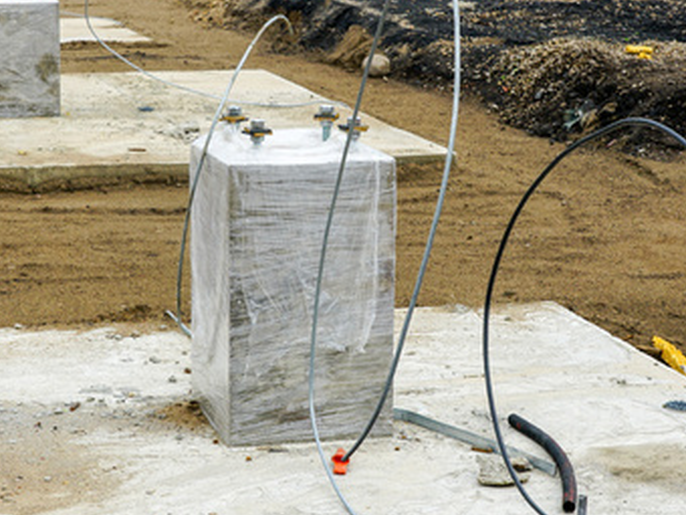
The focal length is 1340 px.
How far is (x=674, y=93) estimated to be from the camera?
1247cm

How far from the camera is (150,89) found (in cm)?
1292

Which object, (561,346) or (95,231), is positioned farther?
(95,231)

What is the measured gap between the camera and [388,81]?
1519 cm

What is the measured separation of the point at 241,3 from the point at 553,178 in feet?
32.9

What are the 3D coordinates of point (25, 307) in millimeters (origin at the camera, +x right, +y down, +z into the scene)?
(-1745, 277, 7248)

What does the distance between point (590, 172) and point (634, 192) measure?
2.25 feet

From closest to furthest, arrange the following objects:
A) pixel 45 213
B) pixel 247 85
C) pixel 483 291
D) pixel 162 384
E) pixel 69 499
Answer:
pixel 69 499, pixel 162 384, pixel 483 291, pixel 45 213, pixel 247 85

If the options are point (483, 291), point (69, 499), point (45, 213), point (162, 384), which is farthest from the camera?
point (45, 213)

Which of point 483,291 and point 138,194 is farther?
point 138,194

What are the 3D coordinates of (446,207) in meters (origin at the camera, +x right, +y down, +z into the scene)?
(0.76, -0.37, 9.93)

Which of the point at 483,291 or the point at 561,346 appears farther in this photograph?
the point at 483,291

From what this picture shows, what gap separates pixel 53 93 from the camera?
11.4 m

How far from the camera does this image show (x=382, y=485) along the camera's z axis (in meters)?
4.72

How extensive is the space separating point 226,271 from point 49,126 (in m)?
6.75

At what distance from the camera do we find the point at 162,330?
649 centimetres

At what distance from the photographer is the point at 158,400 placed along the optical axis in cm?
549

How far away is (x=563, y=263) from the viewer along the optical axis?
28.2 ft

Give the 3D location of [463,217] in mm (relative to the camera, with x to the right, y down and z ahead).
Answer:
(859, -289, 9661)

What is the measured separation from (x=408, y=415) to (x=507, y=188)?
17.9 feet

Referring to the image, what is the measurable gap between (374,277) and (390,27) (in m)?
12.0

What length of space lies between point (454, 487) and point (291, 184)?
4.01 ft

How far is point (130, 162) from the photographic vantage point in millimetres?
9948
